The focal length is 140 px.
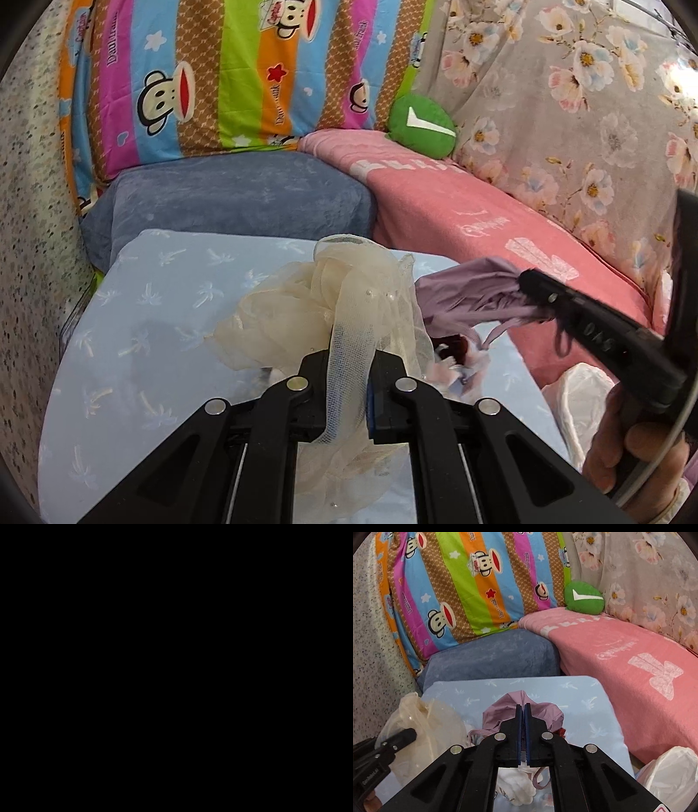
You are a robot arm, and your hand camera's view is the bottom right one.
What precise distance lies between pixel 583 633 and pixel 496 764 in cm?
68.9

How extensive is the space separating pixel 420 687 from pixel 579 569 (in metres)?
1.554

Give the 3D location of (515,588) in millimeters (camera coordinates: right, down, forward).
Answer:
(-68, -571, 830)

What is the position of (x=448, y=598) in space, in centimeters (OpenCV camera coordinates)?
(-46.5, -44.8, 67.4)

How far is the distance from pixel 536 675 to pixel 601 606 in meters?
0.837

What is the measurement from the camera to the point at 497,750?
70 millimetres

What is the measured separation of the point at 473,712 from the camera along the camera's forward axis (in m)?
0.368

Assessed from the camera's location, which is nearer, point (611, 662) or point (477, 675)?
point (611, 662)

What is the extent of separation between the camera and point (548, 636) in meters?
0.735

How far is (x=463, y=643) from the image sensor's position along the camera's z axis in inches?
34.54

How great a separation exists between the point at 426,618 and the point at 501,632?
54.4cm

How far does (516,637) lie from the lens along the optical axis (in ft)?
2.807

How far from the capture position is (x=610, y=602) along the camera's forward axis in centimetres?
87.1

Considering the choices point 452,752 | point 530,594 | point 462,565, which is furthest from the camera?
point 530,594

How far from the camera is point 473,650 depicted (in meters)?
0.772

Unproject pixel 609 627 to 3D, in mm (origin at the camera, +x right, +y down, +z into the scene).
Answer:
(501, -270, 701)

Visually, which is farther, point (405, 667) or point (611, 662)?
point (405, 667)

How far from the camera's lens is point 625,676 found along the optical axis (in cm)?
35.2

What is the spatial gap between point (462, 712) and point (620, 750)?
0.424 metres

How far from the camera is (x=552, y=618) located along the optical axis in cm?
88.5

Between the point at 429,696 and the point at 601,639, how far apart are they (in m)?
0.773

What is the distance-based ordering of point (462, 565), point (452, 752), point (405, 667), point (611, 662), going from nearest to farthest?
point (452, 752), point (611, 662), point (462, 565), point (405, 667)

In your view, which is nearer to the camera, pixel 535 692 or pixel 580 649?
pixel 535 692
